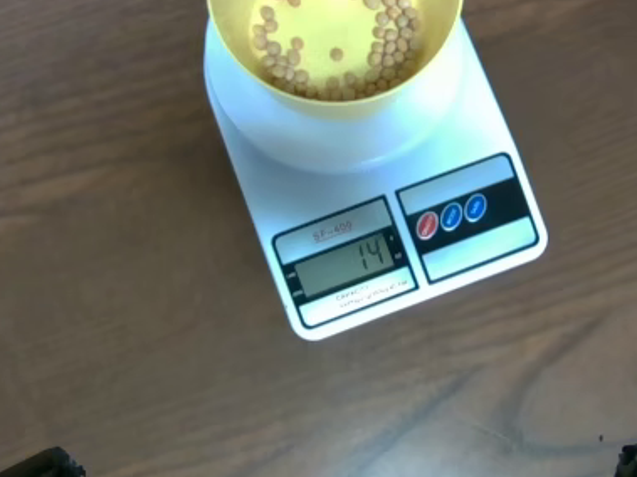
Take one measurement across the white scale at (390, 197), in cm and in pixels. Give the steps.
Real size ≈ 14.9 cm
Edges: (243, 189), (493, 99)
Size in pixels = √((493 − 243)² + (189 − 99)²) = 266 px
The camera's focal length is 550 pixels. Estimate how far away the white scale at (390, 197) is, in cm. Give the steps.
Distance = focal length × real size ÷ size in pixels = 550 × 14.9 ÷ 266 = 30.8 cm
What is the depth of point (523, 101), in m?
0.33
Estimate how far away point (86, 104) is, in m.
0.33
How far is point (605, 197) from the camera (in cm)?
32.5
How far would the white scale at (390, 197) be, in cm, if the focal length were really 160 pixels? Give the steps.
Distance = focal length × real size ÷ size in pixels = 160 × 14.9 ÷ 266 = 9.0 cm
